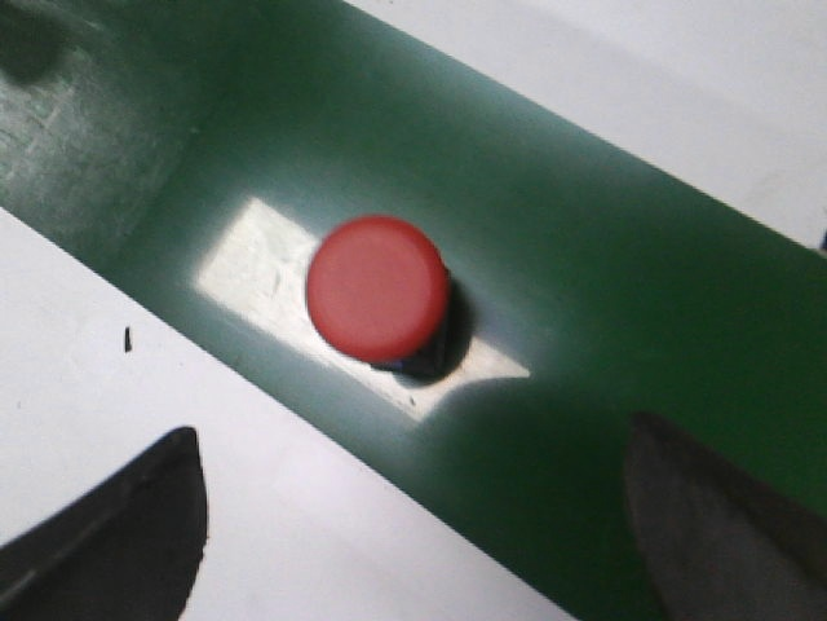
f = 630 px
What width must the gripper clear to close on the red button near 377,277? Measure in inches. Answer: 1.5
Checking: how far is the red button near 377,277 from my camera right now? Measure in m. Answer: 0.161
